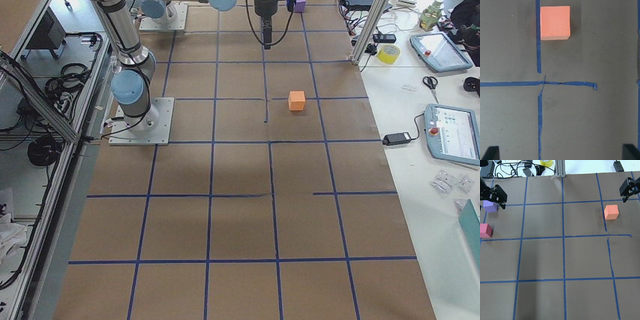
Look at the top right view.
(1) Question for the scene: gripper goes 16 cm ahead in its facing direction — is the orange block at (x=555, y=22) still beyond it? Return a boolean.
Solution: True
